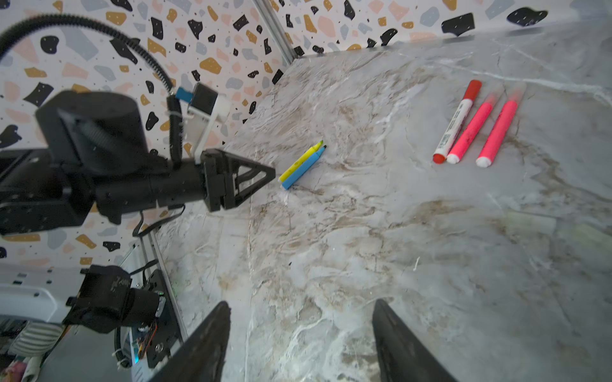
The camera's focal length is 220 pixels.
Suppose a check flags an error unless the pale translucent cap at <519, 88> sits left of the gripper from the camera's view. Would the check pass?
No
Suppose a person claims the blue pen at <298, 173> is closer to the lens than the pink pen at <464, 141>. Is that person wrong or right?
Wrong
If the blue pen at <298, 173> and the pink pen at <464, 141> swapped places, on which side of the pink pen at <464, 141> would the blue pen at <298, 173> then be in the image, right or left?
Right
If the yellow pen at <313, 149> is going to bump into the pale translucent cap at <519, 88> by moving sideways, it has to move which way in the picture, right or left?
Right
Scanning the photo from top to bottom, which of the pale translucent cap at <519, 88> or the blue pen at <298, 173> would you reach last?
The blue pen
If the blue pen at <298, 173> and the pink pen at <464, 141> were swept rightward together in the camera's view, which of the pink pen at <464, 141> or the blue pen at <298, 173> would be at the back, liable to be bumped from behind?
The blue pen
